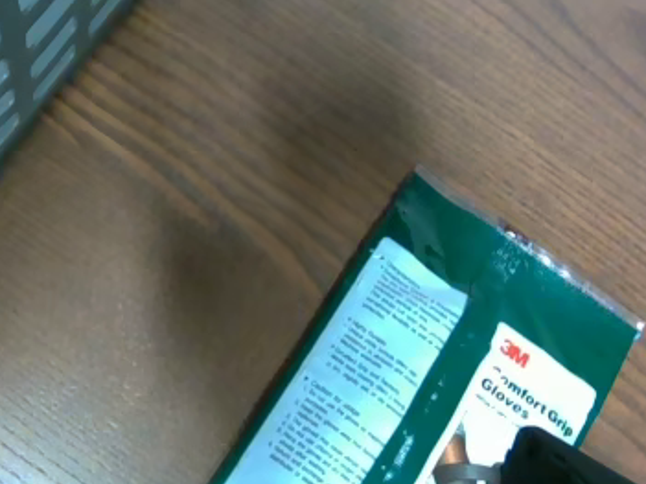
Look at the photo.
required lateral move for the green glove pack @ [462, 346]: right
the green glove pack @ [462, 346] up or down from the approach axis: down
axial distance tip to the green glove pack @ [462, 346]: 160 mm
